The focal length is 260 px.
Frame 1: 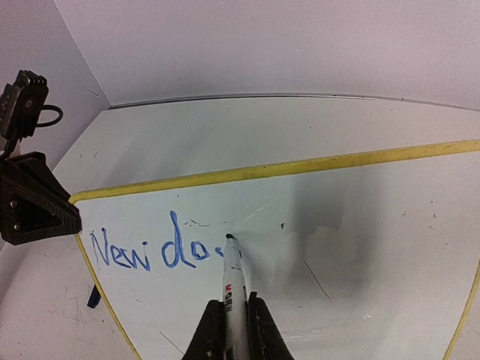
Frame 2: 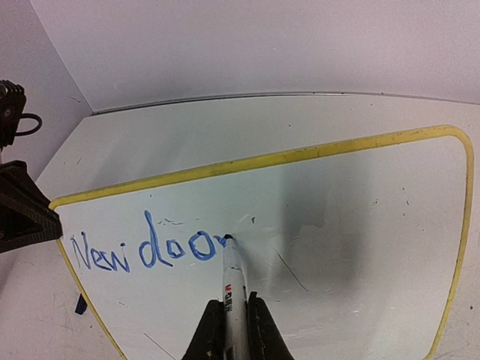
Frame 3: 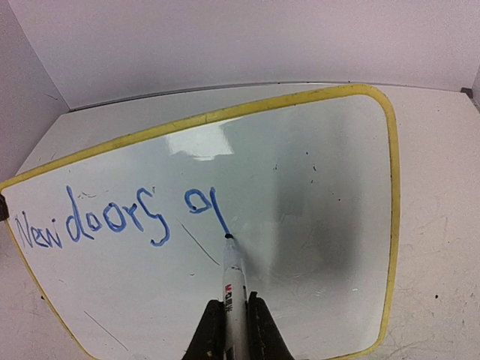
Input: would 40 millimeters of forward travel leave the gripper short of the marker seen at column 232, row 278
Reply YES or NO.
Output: NO
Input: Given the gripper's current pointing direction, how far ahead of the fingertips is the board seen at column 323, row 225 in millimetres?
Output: 49 millimeters
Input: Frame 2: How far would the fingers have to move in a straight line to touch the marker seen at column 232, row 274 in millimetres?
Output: 20 millimeters
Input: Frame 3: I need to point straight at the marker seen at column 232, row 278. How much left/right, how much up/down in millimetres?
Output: left by 3 millimeters and up by 2 millimeters
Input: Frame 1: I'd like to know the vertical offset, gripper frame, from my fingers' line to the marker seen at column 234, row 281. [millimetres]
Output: up by 8 millimeters
